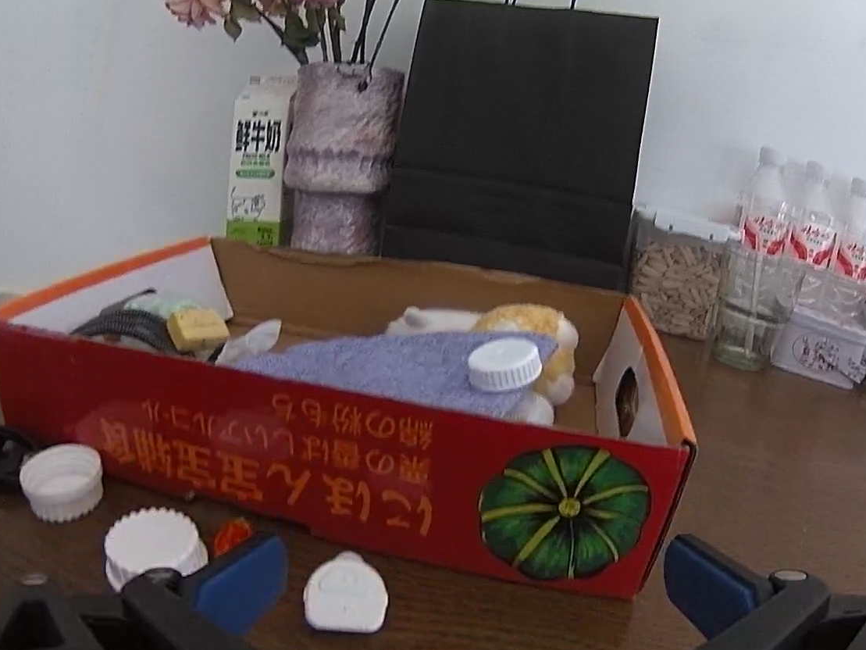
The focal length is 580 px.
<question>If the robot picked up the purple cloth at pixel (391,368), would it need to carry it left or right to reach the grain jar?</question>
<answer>right</answer>
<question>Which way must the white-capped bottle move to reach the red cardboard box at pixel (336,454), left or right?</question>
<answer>left</answer>
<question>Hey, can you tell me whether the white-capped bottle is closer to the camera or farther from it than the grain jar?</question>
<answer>closer</answer>
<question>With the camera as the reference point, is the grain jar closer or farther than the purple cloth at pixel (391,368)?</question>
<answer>farther</answer>
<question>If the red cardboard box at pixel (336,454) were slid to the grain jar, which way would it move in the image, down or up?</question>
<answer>up</answer>
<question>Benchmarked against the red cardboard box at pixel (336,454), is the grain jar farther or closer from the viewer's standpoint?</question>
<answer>farther</answer>
